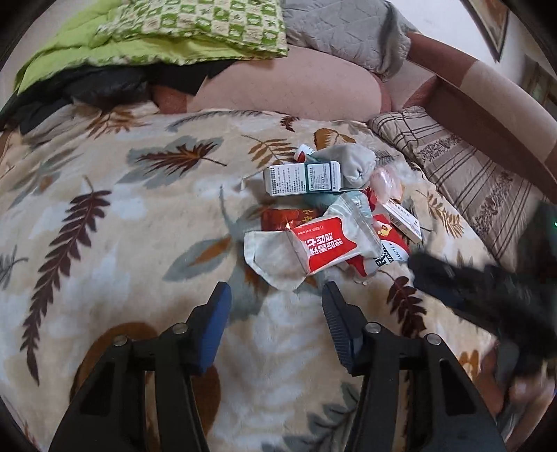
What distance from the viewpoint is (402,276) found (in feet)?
0.760

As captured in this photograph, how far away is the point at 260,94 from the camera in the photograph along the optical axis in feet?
1.451

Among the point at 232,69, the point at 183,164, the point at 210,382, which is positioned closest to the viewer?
the point at 210,382

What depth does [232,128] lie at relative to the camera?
13.90 inches

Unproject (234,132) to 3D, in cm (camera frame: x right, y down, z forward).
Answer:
(-7.5, -17.4, 34.4)

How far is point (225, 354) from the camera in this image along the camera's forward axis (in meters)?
0.135

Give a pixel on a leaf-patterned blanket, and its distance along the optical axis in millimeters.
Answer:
(104,216), 173 millimeters

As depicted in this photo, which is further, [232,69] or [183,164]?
[232,69]

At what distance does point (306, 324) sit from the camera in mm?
167

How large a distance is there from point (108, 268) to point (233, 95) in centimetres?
45.1

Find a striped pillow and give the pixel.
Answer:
[463, 181]

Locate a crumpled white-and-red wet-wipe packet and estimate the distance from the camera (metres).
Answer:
[313,249], 0.173 metres

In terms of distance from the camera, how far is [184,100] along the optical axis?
0.390 metres

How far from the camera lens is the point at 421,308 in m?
0.201

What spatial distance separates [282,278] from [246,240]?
0.146ft

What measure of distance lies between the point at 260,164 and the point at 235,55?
30.9 centimetres

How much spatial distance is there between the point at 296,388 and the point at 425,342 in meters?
0.108

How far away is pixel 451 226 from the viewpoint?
34.6cm

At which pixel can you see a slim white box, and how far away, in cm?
[401, 220], 27.4 cm

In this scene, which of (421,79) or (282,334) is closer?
(282,334)

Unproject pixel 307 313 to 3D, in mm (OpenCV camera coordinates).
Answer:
(27, 71, 175)
